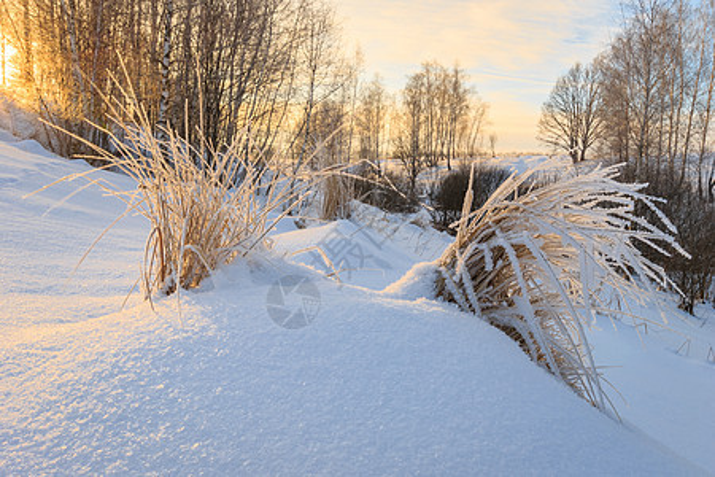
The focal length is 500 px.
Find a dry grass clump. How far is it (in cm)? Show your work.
Pixel: (193, 196)
Edges: (78, 139), (269, 231)
Apparent size = √((269 − 78)² + (231 − 139)²) = 212 px
Real size ≈ 65.0 cm
Depth = focal length × real size ÷ apparent size = 500 × 65.0 ÷ 212 = 153.3 cm
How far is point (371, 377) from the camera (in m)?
1.042
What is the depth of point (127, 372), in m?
1.003
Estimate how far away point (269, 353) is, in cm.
107.8
